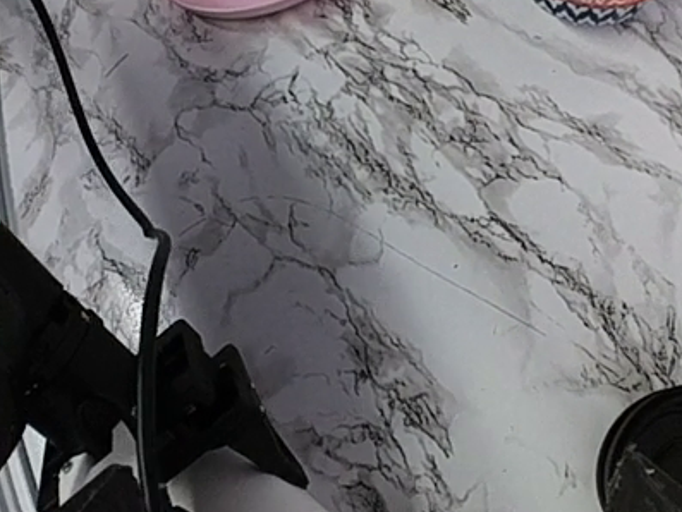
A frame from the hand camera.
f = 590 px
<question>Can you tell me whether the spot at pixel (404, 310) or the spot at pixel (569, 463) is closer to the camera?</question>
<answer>The spot at pixel (569, 463)</answer>
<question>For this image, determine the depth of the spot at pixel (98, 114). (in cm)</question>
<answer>44.9 cm</answer>
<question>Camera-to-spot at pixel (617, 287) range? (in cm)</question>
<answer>32.6 cm</answer>
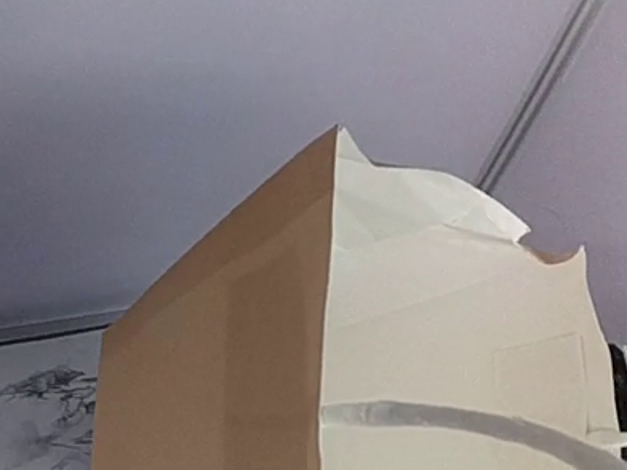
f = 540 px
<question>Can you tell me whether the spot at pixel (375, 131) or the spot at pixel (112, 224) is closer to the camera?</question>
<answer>The spot at pixel (112, 224)</answer>
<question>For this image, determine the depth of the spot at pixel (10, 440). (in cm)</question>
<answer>53.6 cm</answer>
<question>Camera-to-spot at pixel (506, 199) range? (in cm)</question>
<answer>97.1 cm</answer>
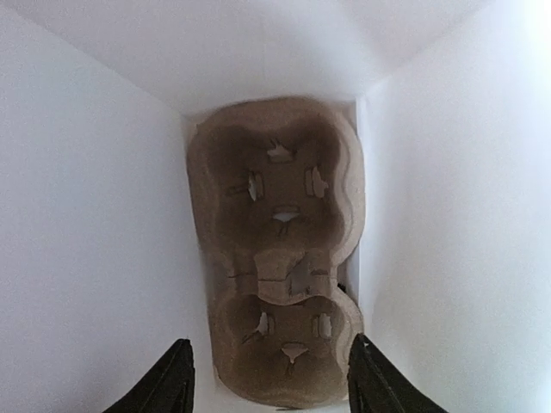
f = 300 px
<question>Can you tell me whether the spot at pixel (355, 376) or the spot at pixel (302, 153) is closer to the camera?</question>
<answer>The spot at pixel (355, 376)</answer>
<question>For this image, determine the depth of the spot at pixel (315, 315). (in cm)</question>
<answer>20.1 cm</answer>
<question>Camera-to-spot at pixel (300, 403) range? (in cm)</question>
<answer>18.2 cm</answer>
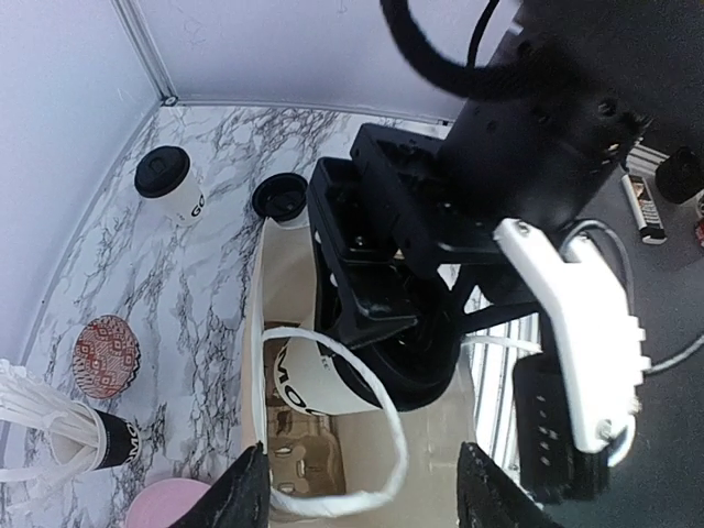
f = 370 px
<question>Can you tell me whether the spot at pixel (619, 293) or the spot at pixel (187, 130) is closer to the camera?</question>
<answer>The spot at pixel (619, 293)</answer>
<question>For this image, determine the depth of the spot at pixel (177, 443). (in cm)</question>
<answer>41.2 cm</answer>
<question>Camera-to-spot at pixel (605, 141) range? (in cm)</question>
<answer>8.7 cm</answer>
